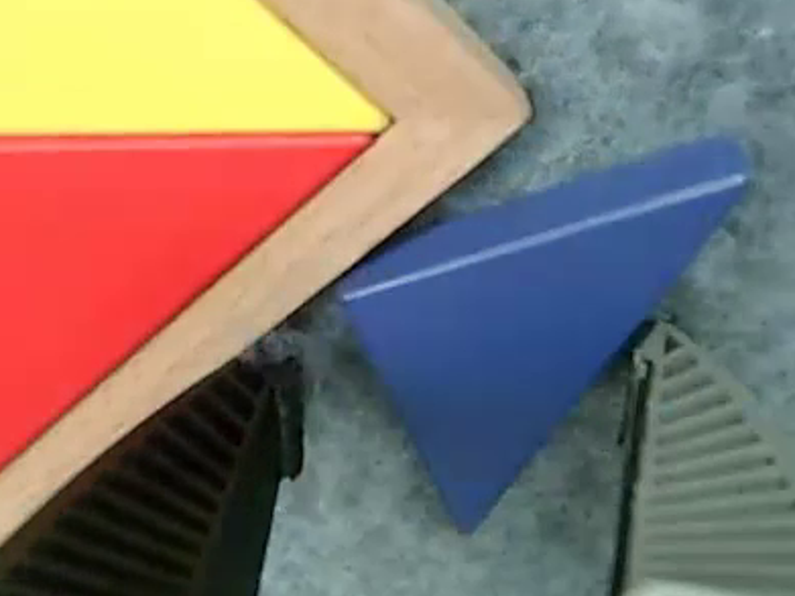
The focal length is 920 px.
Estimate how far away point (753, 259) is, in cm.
11.2
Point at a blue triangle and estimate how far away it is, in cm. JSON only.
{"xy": [488, 318], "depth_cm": 10.5}
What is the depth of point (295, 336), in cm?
12.0
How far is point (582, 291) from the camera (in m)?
0.103
